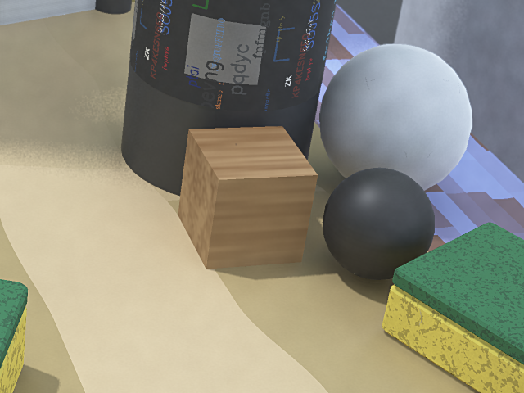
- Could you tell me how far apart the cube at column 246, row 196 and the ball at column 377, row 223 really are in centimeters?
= 4.6
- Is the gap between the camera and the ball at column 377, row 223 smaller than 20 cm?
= No.
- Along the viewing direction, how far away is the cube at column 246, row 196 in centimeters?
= 44.0
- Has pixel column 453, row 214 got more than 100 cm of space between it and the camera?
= No.
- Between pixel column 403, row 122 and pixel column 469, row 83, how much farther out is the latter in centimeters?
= 59.9
